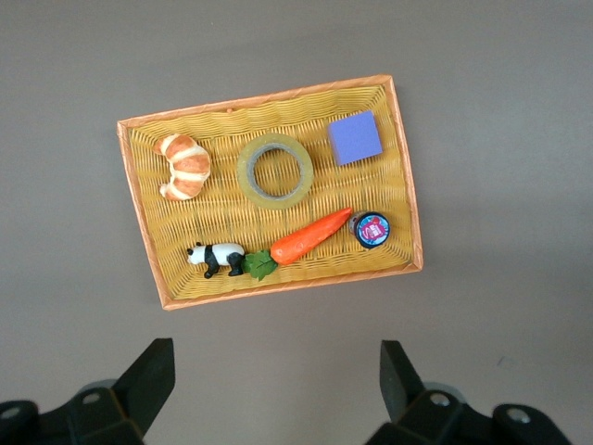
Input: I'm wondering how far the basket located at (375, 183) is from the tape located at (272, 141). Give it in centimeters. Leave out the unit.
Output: 17.3
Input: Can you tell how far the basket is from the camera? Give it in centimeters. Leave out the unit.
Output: 56.2
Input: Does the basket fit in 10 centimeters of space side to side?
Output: No
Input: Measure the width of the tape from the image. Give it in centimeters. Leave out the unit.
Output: 10.9
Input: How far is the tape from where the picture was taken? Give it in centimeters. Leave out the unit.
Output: 51.6
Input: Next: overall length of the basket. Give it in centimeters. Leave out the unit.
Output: 39.6
